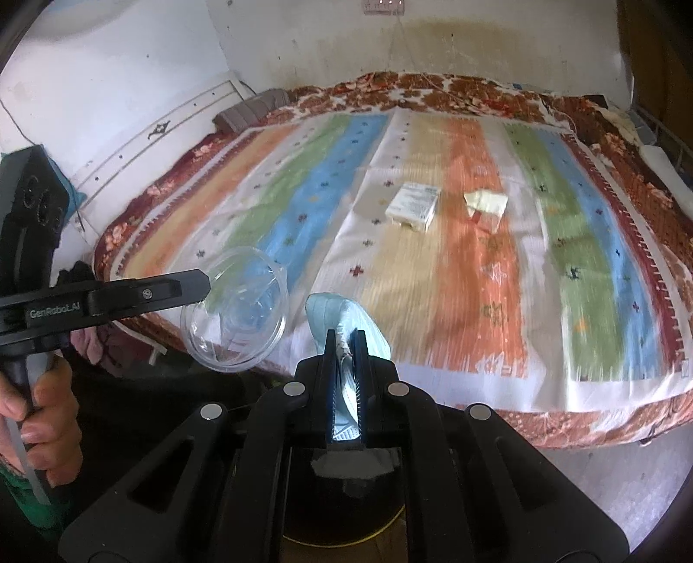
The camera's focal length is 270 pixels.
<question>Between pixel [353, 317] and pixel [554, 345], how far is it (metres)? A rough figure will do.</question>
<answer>0.29m</answer>
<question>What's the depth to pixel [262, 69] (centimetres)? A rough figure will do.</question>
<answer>113cm</answer>
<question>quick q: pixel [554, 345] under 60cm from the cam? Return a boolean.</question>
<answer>true</answer>
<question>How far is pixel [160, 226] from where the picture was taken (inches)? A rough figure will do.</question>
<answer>25in</answer>
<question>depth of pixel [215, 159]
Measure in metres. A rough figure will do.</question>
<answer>0.88m</answer>
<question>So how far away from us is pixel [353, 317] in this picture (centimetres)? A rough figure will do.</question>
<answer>13cm</answer>
